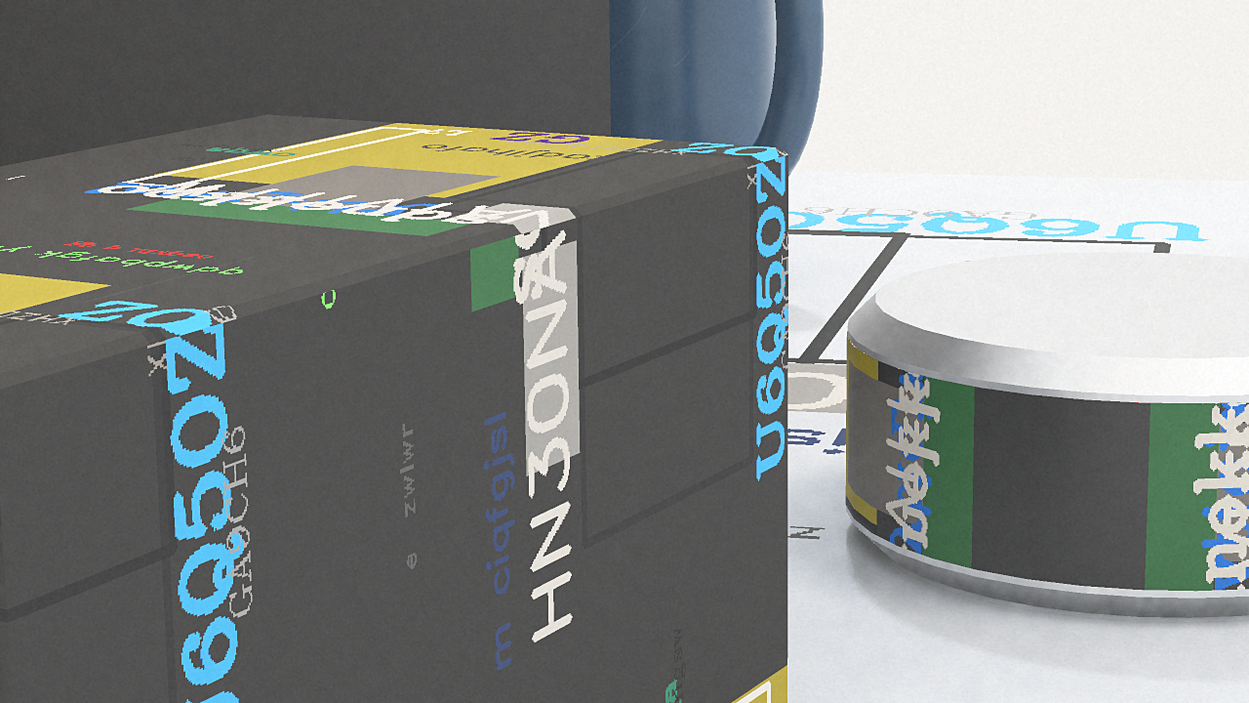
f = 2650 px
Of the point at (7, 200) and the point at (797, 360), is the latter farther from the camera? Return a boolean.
true
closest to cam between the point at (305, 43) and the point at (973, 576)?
point at (973, 576)
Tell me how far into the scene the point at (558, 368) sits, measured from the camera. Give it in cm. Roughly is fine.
24
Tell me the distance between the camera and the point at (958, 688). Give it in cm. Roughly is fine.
32
